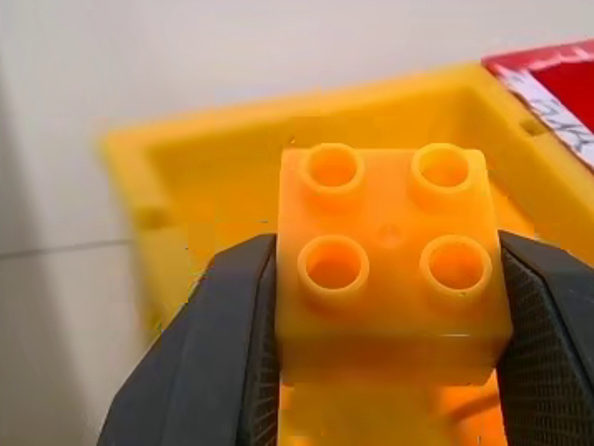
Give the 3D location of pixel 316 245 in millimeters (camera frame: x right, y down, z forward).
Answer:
(3, 3, 89)

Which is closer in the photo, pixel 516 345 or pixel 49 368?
pixel 516 345

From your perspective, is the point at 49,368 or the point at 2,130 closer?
the point at 49,368

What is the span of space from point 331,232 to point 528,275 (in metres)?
0.028

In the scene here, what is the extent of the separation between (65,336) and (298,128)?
0.099 metres

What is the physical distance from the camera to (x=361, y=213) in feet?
0.318

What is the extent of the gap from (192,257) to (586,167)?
11.1cm

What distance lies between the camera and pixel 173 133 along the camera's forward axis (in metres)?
0.163

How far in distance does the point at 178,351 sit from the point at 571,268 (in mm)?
50

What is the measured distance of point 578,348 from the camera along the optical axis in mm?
68

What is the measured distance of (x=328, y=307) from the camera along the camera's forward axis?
88 mm

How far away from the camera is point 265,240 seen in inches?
3.93

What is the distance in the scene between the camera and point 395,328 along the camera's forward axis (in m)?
0.087

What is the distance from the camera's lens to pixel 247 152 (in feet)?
0.569

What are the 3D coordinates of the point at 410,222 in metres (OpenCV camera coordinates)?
(0.017, 0.000, 0.096)

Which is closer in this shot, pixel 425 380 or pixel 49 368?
pixel 425 380

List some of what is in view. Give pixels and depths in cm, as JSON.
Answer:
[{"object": "block", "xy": [396, 280], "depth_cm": 9.0}]

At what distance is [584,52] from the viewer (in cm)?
21.3
